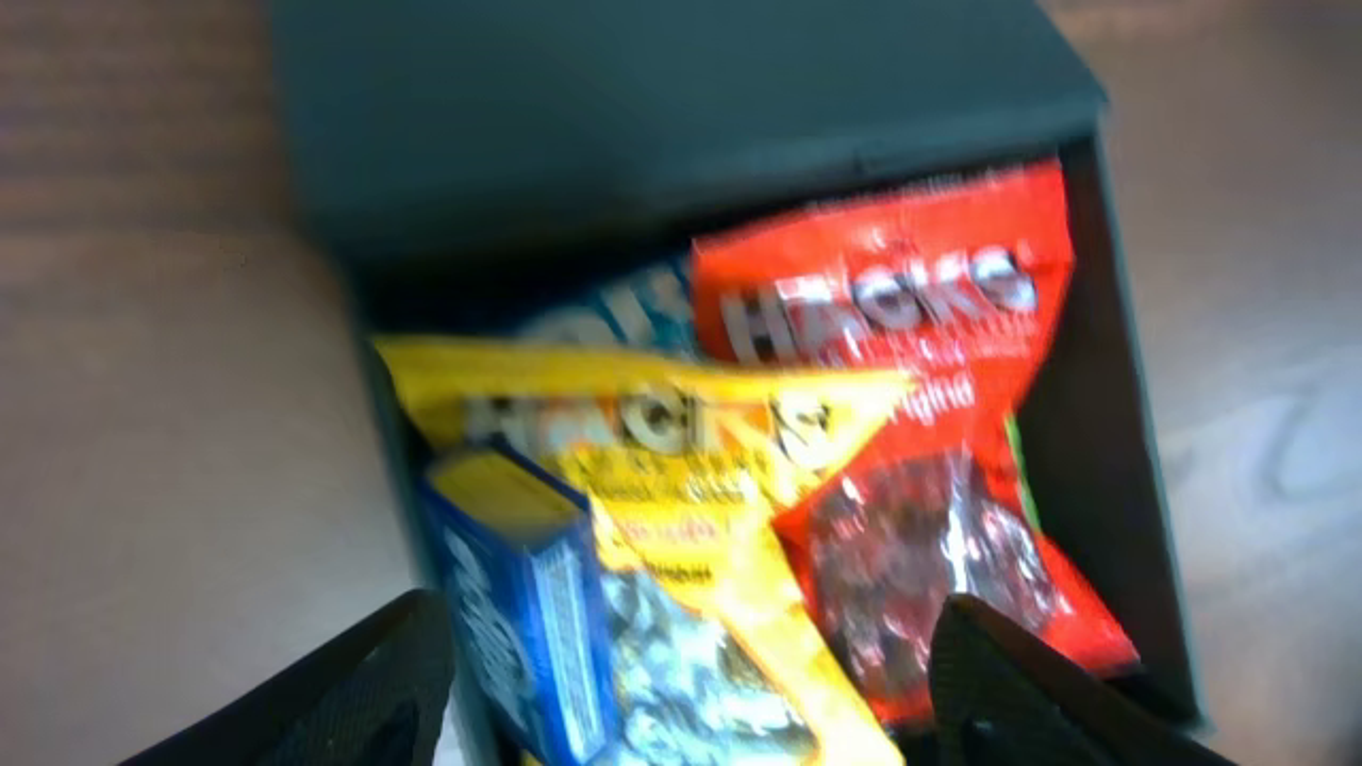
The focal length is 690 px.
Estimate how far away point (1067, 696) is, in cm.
6.5
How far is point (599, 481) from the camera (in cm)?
16.3
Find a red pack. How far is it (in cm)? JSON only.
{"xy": [909, 279], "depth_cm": 18.7}
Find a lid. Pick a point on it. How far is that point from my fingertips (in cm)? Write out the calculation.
Where the fingertips would meet: pixel (679, 629), depth ≈ 9.5 cm
Lid: pixel (503, 124), depth ≈ 14.0 cm
Forward = object depth - fingertip depth = 14.0 - 9.5 = 4.5 cm
Right of the fingertips ≈ -3.6 cm
Down from the fingertips ≈ -8.7 cm
Total distance = √(forward² + right² + down²) = √(4.5² + (-3.6)² + (-8.7)²) = 10.4 cm
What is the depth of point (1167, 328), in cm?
29.8
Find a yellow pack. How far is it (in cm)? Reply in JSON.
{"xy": [692, 445], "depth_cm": 16.5}
